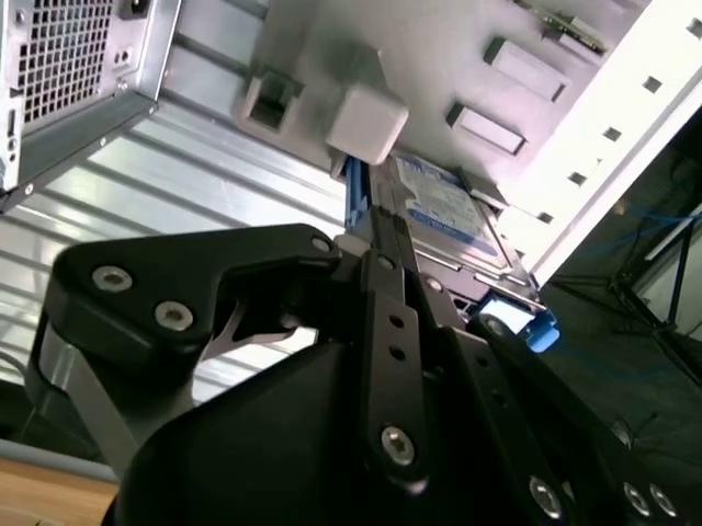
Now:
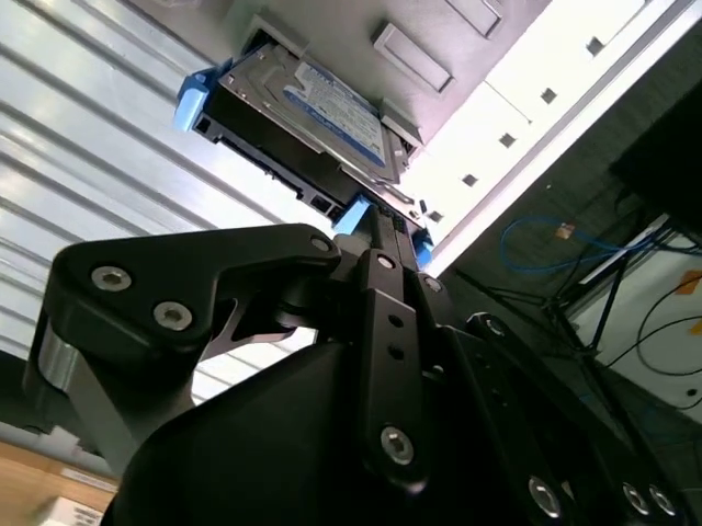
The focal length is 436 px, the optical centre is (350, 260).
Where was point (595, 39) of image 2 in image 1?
[651, 78]
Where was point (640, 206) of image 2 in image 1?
[697, 169]
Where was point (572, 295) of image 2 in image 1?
[637, 270]
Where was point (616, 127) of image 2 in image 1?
hidden
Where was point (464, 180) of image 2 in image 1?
[540, 218]
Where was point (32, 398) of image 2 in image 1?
on the gripper
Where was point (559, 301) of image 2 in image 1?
[625, 279]
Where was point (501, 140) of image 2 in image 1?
[571, 178]
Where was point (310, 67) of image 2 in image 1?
[402, 160]
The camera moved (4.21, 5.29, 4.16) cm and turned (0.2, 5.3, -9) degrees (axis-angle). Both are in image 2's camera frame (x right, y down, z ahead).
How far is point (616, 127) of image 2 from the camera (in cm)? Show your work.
Match in image 1: hidden, so can't triangulate
Estimated depth ≈ 110.8 cm
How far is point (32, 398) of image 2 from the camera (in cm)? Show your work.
Match in image 1: it moves with the camera, so can't triangulate
Estimated depth ≈ 8.4 cm
